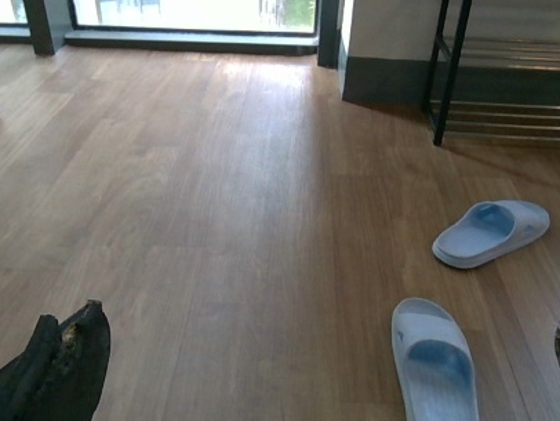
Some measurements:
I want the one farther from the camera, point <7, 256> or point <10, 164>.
Point <10, 164>
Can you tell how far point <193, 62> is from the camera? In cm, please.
167.3cm
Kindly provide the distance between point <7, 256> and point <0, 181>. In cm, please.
25.8cm
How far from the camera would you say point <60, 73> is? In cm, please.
156.8cm
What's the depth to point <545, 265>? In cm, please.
88.3cm
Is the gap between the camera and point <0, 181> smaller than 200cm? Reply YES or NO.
YES
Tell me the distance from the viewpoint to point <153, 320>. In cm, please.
77.5cm
